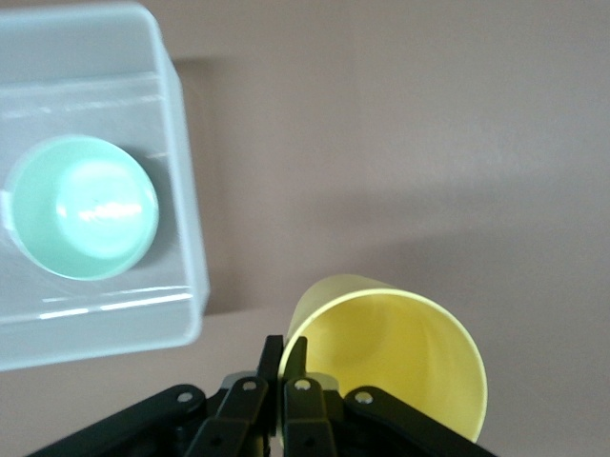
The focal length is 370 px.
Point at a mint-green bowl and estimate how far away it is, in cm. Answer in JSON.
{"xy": [83, 207], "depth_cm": 35.1}
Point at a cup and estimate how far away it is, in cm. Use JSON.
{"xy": [376, 333], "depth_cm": 21.1}
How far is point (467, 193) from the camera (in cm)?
38.6
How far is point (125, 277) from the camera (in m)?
0.361
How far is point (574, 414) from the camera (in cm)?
41.7
